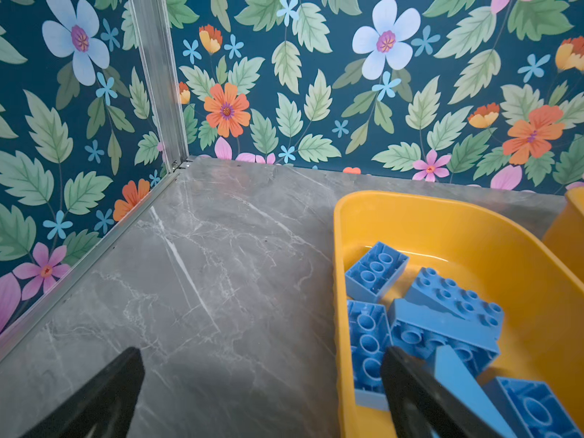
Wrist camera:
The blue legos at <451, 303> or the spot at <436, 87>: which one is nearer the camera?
the blue legos at <451, 303>
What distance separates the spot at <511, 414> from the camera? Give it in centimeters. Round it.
about 16cm
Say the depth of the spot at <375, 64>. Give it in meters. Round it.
about 0.39m
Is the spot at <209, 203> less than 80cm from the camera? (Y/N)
Y
